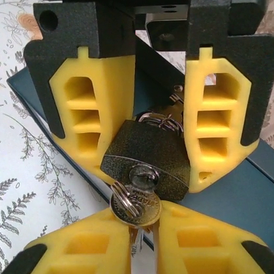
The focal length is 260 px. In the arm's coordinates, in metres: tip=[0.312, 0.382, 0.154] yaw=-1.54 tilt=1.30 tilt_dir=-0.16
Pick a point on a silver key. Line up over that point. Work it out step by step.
Silver key: pixel (136, 207)
Spot straight below the gripper: (142, 214)
Offset right in the image ≈ -0.009 m
Offset up in the image ≈ -0.005 m (measured in the arm's xy plane; from this camera angle, the point appears above the landing spot)
Image right, in the arm's axes = (cos(yaw), sin(yaw)) = (cos(-1.54), sin(-1.54)) = (0.031, -1.000)
Image up, in the arm's axes = (-sin(yaw), cos(yaw)) = (1.000, 0.031)
Move = offset right × image right + offset up × image up = -0.009 × (0.031, -1.000) + (-0.005) × (1.000, 0.031) = (-0.005, 0.009) m
Goal = tip + move = (0.312, 0.382) + (-0.005, 0.009) = (0.307, 0.391) m
Distance to move = √((-0.005)² + 0.009²) = 0.010 m
Lined up before moving (within 0.02 m)? 0.010 < 0.02, so yes
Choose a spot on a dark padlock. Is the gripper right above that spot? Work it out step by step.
Dark padlock: pixel (144, 164)
Spot straight below the gripper: (142, 214)
Offset right in the image ≈ -0.010 m
Offset up in the image ≈ 0.008 m
Image right, in the arm's axes = (cos(yaw), sin(yaw)) = (cos(-1.54), sin(-1.54)) = (0.031, -1.000)
Image up, in the arm's axes = (-sin(yaw), cos(yaw)) = (1.000, 0.031)
Move = offset right × image right + offset up × image up = -0.010 × (0.031, -1.000) + 0.008 × (1.000, 0.031) = (0.008, 0.010) m
Goal = tip + move = (0.312, 0.382) + (0.008, 0.010) = (0.320, 0.392) m
Distance to move = √(0.008² + 0.010²) = 0.013 m
Lined up (within 0.02 m)? 0.013 < 0.02, so yes
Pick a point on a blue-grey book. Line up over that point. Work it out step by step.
Blue-grey book: pixel (255, 186)
Spot straight below the gripper: (142, 214)
Offset right in the image ≈ 0.058 m
Offset up in the image ≈ 0.022 m
Image right, in the arm's axes = (cos(yaw), sin(yaw)) = (cos(-1.54), sin(-1.54)) = (0.031, -1.000)
Image up, in the arm's axes = (-sin(yaw), cos(yaw)) = (1.000, 0.031)
Move = offset right × image right + offset up × image up = 0.058 × (0.031, -1.000) + 0.022 × (1.000, 0.031) = (0.024, -0.057) m
Goal = tip + move = (0.312, 0.382) + (0.024, -0.057) = (0.336, 0.325) m
Distance to move = √(0.024² + (-0.057)²) = 0.062 m
Lined up before moving (within 0.02 m)? 0.062 ≥ 0.02, so no
